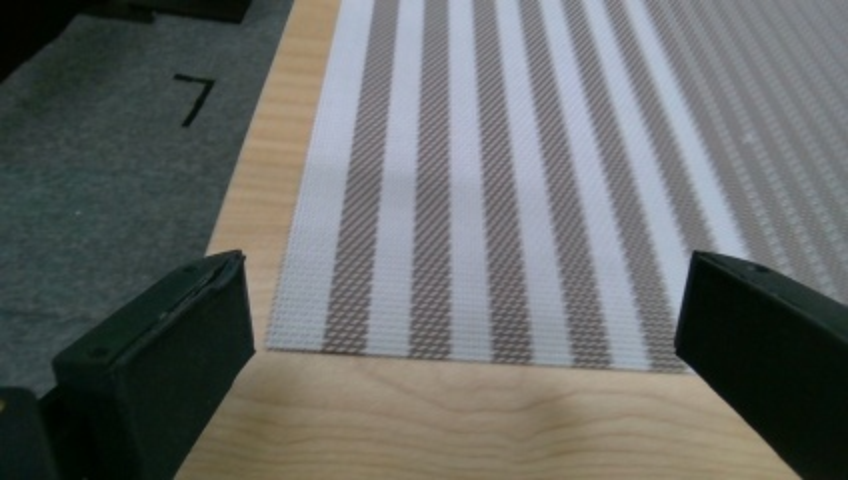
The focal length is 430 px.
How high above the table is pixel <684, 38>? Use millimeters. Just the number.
0
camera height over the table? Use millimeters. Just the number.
112
